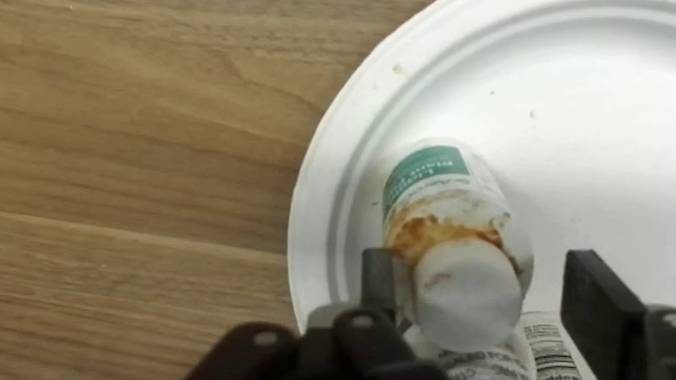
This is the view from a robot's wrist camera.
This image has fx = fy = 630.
### What is the distance between the green-label bottle at 437,202 and the surface at 641,87, measured point to point?
roughly 10.7 cm

### Roughly how far is the surface at 427,21 from the surface at 27,105 in the actual scene?
roughly 15.3 cm

### What depth does the camera see the surface at 196,32 at?
roughly 23.2 cm

